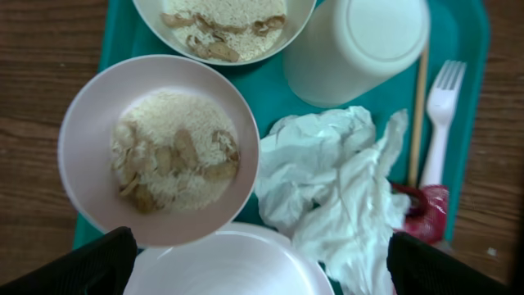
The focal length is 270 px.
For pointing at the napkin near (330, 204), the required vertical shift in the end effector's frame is down.
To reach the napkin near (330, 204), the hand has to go right.
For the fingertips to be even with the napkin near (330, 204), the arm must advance 8.2 cm.
